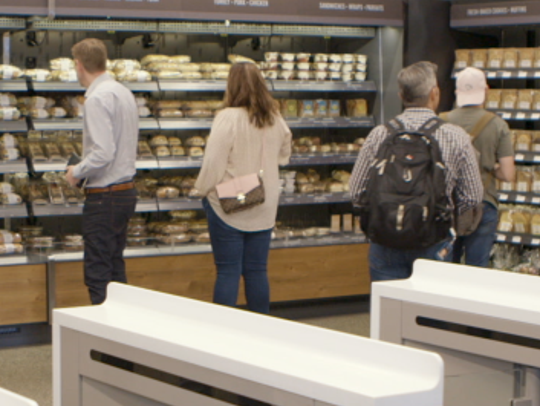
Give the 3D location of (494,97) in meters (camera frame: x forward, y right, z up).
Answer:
(8.83, 1.64, 0.77)

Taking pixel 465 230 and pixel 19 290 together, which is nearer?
pixel 465 230

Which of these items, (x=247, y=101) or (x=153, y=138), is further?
(x=153, y=138)

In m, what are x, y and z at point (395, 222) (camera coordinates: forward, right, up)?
(5.02, 0.53, -0.09)

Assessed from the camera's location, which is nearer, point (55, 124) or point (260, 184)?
point (260, 184)

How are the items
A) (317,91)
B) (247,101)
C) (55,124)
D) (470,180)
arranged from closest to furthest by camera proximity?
(470,180)
(247,101)
(55,124)
(317,91)

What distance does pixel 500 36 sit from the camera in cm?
955

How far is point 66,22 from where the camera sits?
25.4 ft

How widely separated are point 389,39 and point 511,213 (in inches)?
64.1

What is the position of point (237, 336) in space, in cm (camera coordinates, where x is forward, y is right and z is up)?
(264, -7, -30)

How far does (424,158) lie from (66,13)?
318 cm

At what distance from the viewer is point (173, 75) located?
26.1ft

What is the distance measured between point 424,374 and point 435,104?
3.32m

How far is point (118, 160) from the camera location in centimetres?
626

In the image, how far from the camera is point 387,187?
16.6 feet

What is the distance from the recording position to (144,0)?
25.0 ft

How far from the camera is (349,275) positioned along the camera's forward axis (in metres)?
8.61

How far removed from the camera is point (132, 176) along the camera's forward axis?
6.35m

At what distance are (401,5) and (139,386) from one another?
6.70 meters

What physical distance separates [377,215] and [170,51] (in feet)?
12.9

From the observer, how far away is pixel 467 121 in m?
6.16

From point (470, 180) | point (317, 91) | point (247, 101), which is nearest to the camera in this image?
point (470, 180)

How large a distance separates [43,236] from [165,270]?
2.80 feet
